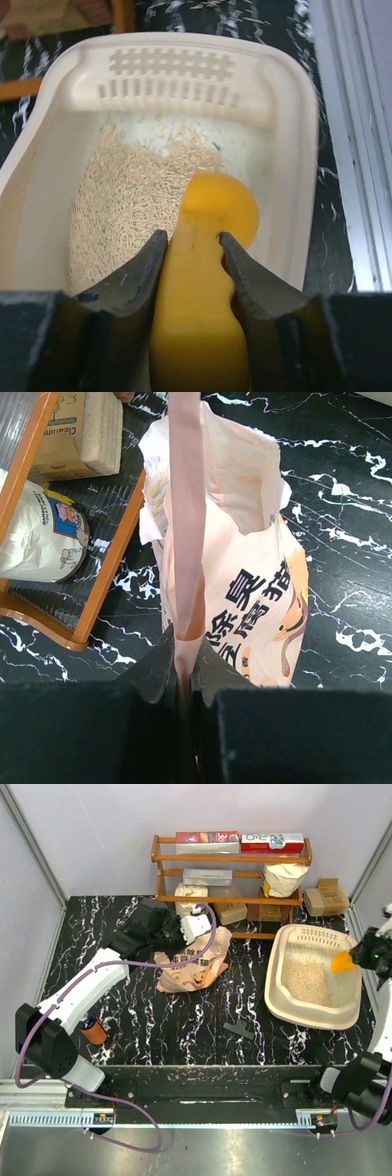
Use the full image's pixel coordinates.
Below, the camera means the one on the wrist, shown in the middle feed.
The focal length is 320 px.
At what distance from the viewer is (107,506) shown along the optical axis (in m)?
0.446

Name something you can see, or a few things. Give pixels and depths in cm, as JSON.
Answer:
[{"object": "shelf", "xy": [110, 562], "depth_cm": 40.9}]

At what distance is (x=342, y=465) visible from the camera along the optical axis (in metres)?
0.346

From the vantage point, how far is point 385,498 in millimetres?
330

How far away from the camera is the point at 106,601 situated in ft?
1.425

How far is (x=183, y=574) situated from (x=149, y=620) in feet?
1.049

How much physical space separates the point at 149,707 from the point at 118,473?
1.477ft

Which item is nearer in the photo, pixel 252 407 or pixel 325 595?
pixel 325 595

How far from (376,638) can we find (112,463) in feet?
1.206

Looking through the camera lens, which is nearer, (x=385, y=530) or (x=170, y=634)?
(x=170, y=634)

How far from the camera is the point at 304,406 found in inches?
14.36

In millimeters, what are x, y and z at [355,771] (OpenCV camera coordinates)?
(15, 17, 29)

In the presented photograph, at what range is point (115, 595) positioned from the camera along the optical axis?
16.94 inches

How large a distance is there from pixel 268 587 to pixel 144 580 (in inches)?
10.01

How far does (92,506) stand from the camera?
45.4 centimetres

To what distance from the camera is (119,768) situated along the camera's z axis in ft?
0.099

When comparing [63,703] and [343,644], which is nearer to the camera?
[63,703]

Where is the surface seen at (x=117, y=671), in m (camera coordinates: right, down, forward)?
(-0.104, 0.110, 0.420)
